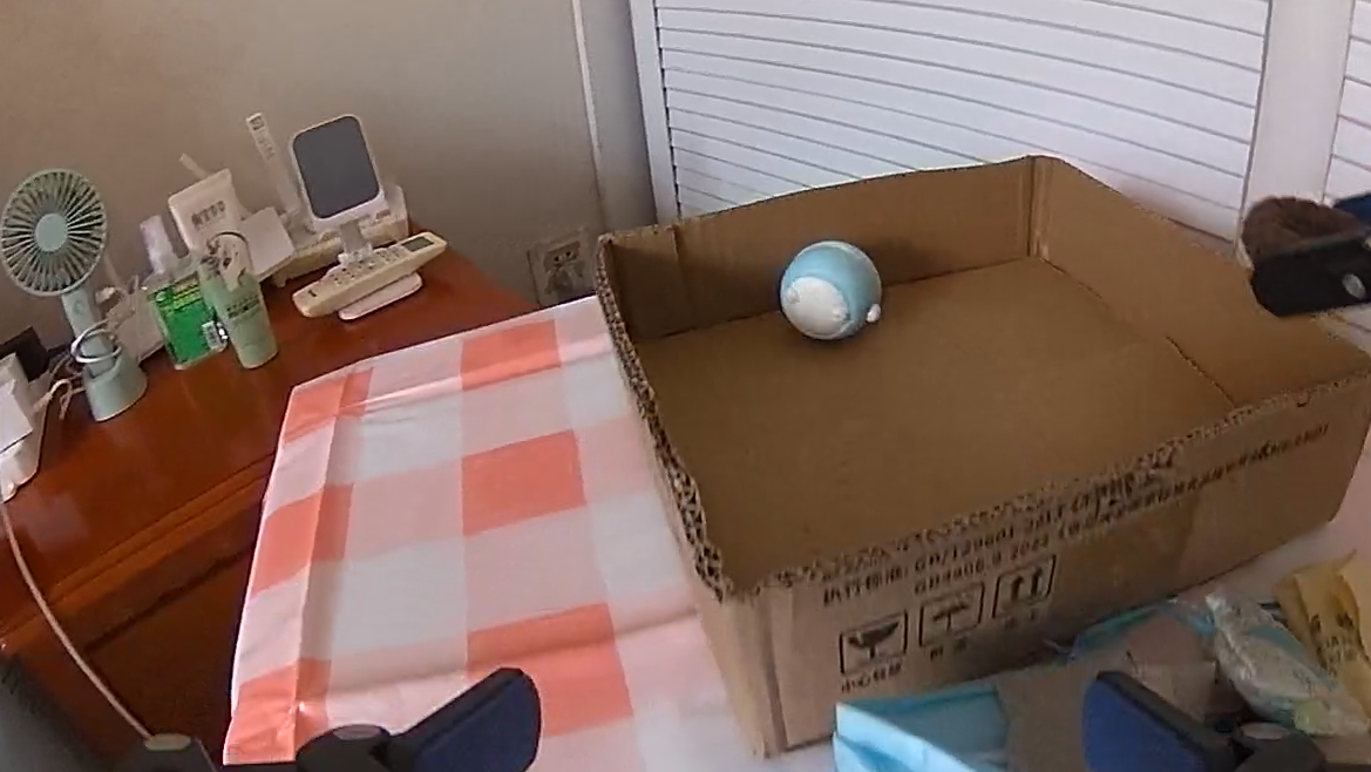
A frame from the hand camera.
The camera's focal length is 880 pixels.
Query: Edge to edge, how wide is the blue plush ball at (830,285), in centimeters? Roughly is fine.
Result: roughly 5 centimeters
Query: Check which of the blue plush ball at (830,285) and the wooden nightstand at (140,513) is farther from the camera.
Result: the wooden nightstand
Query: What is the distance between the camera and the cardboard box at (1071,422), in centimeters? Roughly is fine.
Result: roughly 36 centimeters
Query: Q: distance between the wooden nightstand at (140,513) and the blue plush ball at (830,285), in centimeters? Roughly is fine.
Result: roughly 48 centimeters
